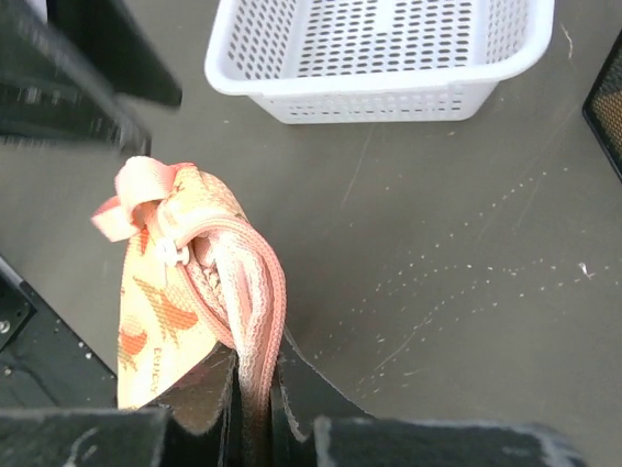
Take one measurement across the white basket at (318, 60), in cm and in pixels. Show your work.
True size ≈ 25.3 cm
Edges: (206, 61), (535, 61)
Size in pixels = 535 - 206 = 329 px
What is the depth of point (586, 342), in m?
0.314
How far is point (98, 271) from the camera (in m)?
0.477
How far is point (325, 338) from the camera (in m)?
0.375
